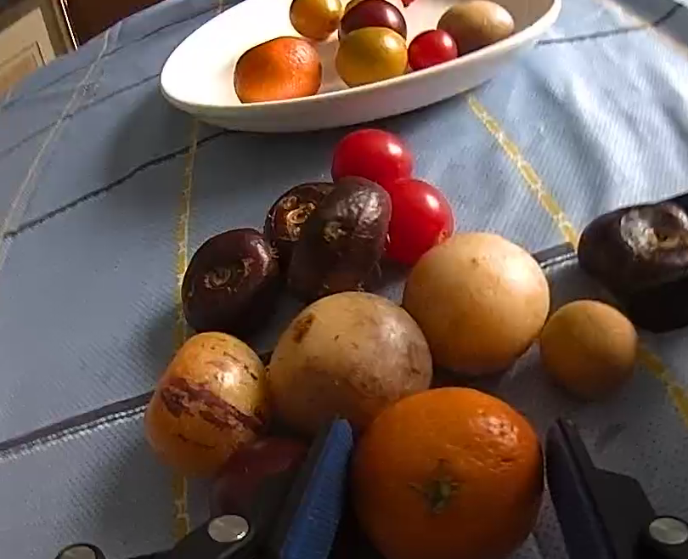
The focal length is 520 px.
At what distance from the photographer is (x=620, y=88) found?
0.807 ft

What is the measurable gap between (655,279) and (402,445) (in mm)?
96

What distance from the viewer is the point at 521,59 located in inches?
11.10

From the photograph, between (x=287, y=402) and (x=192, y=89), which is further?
(x=192, y=89)

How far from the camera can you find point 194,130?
1.030 feet

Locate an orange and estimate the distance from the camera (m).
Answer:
(448, 483), 0.097 m

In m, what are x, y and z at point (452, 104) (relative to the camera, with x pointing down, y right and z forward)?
(-0.093, 0.055, 0.262)

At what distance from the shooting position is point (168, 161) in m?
0.297

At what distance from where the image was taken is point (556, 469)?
0.312 ft

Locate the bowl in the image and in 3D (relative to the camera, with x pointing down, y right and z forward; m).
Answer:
(371, 110), at (-0.078, 0.011, 0.233)

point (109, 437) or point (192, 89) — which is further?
point (192, 89)

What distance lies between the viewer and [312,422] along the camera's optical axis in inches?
5.16

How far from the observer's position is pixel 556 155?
21.8 centimetres

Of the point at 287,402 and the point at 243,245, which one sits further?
the point at 243,245

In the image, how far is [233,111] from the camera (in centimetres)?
23.9

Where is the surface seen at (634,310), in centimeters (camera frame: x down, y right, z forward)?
(0.9, 9.0, 14.5)

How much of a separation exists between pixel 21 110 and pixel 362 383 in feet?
1.905

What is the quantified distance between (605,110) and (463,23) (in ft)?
0.299

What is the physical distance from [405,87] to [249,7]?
0.761 feet
